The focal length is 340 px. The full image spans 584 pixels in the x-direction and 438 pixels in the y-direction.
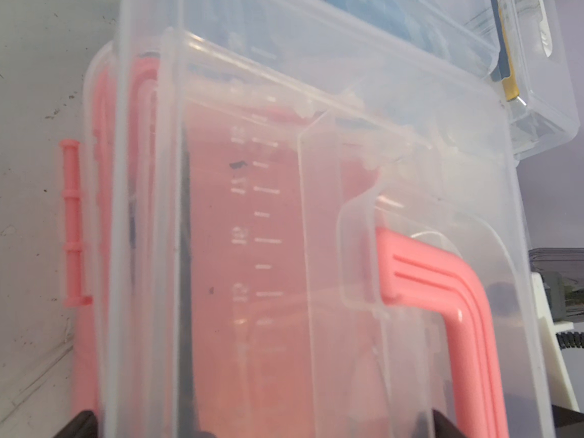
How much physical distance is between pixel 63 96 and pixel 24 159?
0.115 ft

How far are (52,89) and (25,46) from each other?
0.067 feet

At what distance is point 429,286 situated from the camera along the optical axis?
0.10 metres

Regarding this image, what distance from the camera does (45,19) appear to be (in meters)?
0.16

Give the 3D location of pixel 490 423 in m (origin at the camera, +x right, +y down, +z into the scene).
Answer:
(0.058, 0.056, 0.102)

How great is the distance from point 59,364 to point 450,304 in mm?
155

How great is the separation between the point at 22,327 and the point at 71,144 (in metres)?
0.08

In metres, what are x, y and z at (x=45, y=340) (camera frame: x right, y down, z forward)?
(-0.107, 0.049, 0.136)

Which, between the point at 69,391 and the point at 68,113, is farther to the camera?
the point at 68,113

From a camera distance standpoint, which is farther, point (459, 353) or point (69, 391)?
point (69, 391)

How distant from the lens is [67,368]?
139 millimetres

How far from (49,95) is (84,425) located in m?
0.14

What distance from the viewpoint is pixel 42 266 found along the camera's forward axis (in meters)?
0.14

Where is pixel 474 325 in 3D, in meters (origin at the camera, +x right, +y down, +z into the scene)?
(0.052, 0.029, 0.101)

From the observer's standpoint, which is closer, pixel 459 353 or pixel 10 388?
pixel 459 353

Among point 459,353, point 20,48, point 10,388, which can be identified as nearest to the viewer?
point 459,353

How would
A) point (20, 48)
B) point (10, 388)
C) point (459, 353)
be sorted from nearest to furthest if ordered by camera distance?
point (459, 353), point (10, 388), point (20, 48)

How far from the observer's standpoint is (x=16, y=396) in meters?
0.13

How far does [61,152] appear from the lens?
0.501 feet

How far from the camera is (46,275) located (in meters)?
0.14

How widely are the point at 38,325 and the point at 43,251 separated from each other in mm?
30

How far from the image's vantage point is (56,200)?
0.15 m

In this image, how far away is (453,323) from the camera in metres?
0.10
